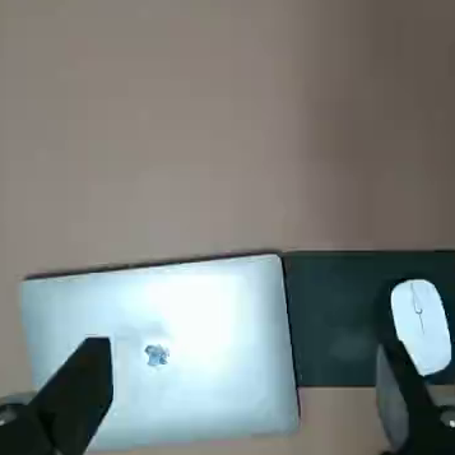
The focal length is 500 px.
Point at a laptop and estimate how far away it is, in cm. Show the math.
Position in the image: (196, 330)
Edge pixels: (150, 267), (168, 442)
Apparent size = sqrt((168 - 150)^2 + (442 - 267)^2) = 176 px
True size ≈ 20.9 cm
Distance from the camera = focal length * true size / apparent size = 500 * 20.9 / 176 = 59.4 cm
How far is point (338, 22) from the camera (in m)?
0.55
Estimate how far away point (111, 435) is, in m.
0.58
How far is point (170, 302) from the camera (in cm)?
56.4
